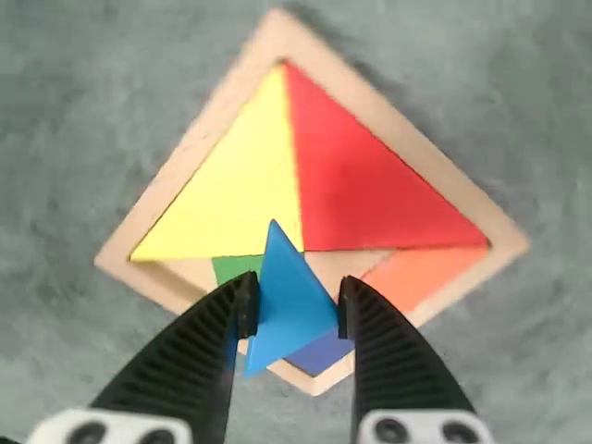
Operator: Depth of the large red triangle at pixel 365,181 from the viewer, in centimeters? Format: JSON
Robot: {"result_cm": 15.3}
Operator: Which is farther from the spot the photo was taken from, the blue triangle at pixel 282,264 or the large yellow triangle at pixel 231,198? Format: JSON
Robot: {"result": "large yellow triangle"}
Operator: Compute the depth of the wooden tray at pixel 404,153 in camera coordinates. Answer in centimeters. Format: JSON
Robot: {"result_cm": 14.6}
